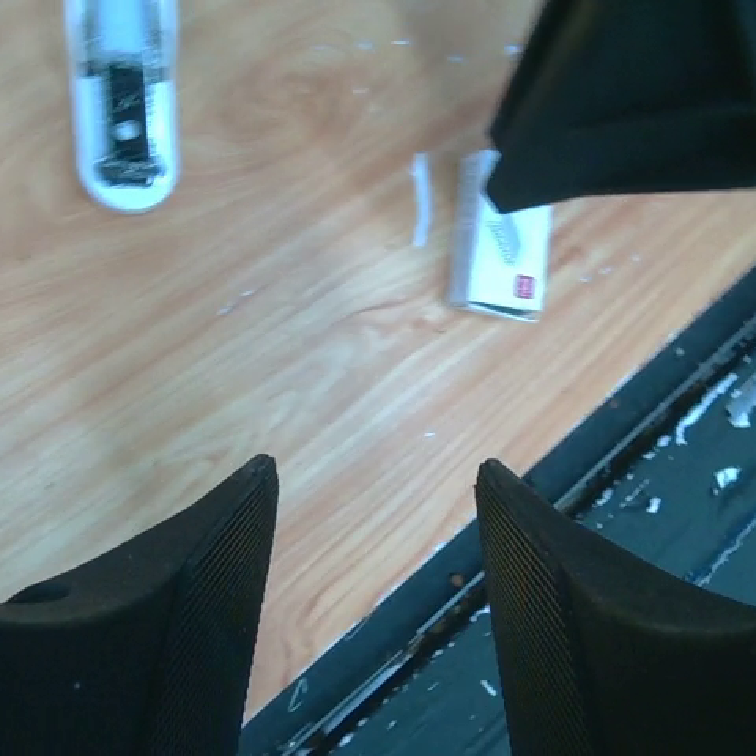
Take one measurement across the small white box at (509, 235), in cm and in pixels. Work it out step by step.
Actual span ≈ 3.4 cm
Opposite edges: (456, 231), (548, 238)
Apparent span = √((548 - 456)² + (238 - 231)²) = 92 px
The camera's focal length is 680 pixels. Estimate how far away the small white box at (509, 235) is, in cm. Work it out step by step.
Depth = focal length · actual span / apparent span = 680 · 3.4 / 92 = 25.1 cm
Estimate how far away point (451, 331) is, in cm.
25.5
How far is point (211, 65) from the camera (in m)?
0.220
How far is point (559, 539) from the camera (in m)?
0.095
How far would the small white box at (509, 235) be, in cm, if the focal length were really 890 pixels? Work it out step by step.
Depth = focal length · actual span / apparent span = 890 · 3.4 / 92 = 32.9 cm
